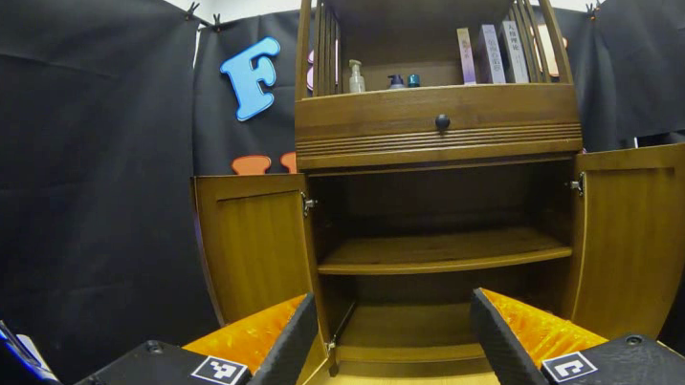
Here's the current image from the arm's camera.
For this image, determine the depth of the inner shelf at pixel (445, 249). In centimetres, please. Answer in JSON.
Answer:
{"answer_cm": 63.0}
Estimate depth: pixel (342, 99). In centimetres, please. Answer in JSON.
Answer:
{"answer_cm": 53.8}
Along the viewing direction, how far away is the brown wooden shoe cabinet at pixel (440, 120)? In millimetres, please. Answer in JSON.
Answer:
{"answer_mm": 478}
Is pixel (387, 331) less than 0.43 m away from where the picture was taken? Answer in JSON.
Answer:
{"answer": false}
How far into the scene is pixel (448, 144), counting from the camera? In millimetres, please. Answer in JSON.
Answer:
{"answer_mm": 495}
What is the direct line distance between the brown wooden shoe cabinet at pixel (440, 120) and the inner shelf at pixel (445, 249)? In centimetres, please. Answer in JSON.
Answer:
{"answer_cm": 32.5}
